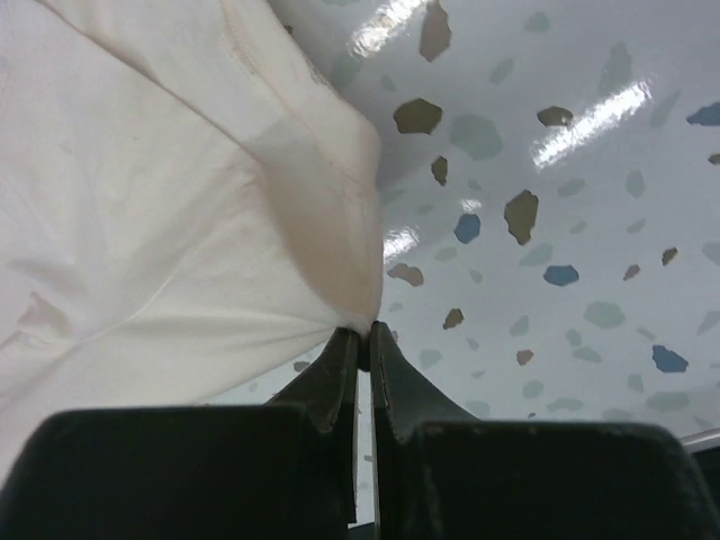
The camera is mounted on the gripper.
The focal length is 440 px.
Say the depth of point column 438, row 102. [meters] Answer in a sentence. I'd say 0.193 m.
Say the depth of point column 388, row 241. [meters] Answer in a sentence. I'd say 0.230 m.
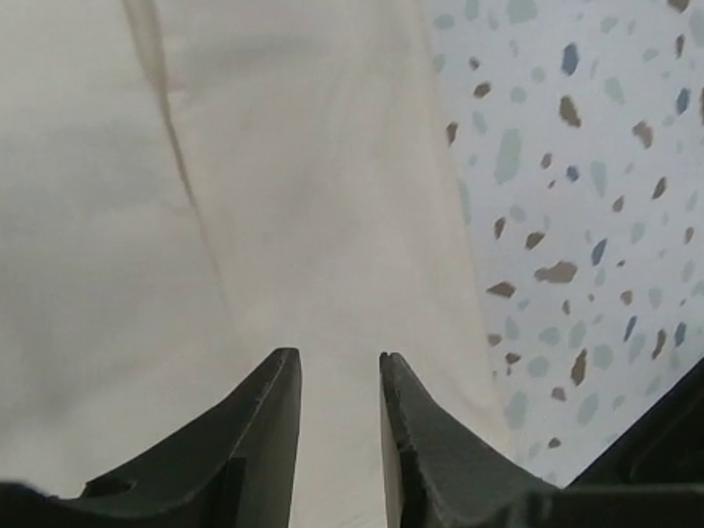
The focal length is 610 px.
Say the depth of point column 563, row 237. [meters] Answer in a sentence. I'd say 0.315 m.
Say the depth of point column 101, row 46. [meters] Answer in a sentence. I'd say 0.195 m.
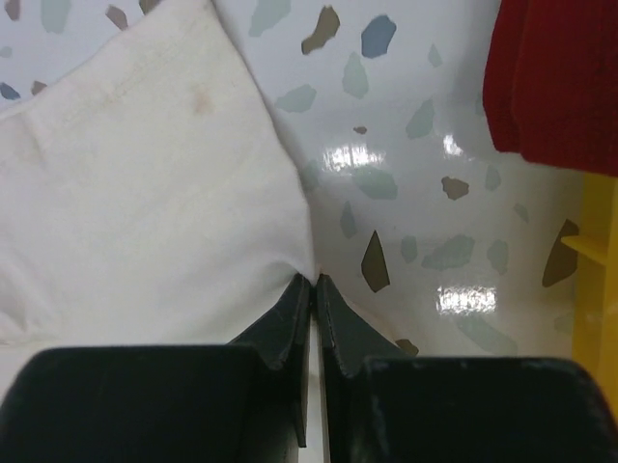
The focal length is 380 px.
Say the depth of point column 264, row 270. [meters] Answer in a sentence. I'd say 0.178 m.
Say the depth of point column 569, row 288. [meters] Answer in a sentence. I'd say 0.151 m.
